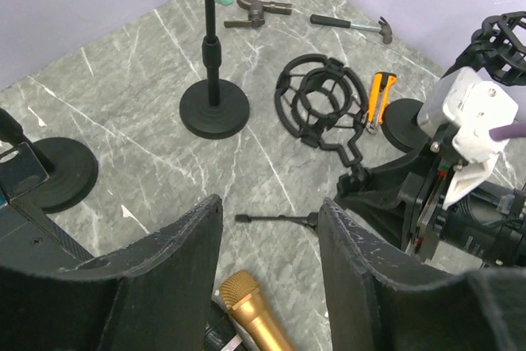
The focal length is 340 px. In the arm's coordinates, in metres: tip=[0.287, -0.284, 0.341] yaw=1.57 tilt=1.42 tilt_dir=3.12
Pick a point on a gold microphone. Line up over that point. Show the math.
Gold microphone: pixel (242, 295)
Going straight down, the gripper lands at: (242, 301)
Offset right in the image: about 0.000 m
Offset up in the image: about 0.006 m
Image right, in the arm's axes = (cos(yaw), sin(yaw)) = (cos(1.57), sin(1.57)) = (0.001, 1.000)
Image up, in the arm's axes = (-sin(yaw), cos(yaw)) = (-1.000, 0.001)
Move = offset right * image right + offset up * image up = 0.000 * (0.001, 1.000) + 0.006 * (-1.000, 0.001) = (-0.006, 0.000) m
Goal = tip + move = (0.287, -0.284) + (-0.006, 0.000) = (0.281, -0.284) m
Distance to move = sqrt((-0.006)^2 + 0.000^2) = 0.006 m
Already lined up (within 0.02 m)? 0.006 < 0.02, so yes
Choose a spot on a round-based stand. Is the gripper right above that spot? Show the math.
Round-based stand: pixel (214, 122)
Going straight down, the gripper lands at: (242, 301)
Offset right in the image: about -0.061 m
Offset up in the image: about 0.256 m
Image right, in the arm's axes = (cos(yaw), sin(yaw)) = (cos(1.57), sin(1.57)) = (0.001, 1.000)
Image up, in the arm's axes = (-sin(yaw), cos(yaw)) = (-1.000, 0.001)
Move = offset right * image right + offset up * image up = -0.061 * (0.001, 1.000) + 0.256 * (-1.000, 0.001) = (-0.256, -0.061) m
Goal = tip + move = (0.287, -0.284) + (-0.256, -0.061) = (0.031, -0.345) m
Distance to move = sqrt((-0.256)^2 + (-0.061)^2) = 0.263 m
Lined up (within 0.02 m)? 0.263 >= 0.02, so no
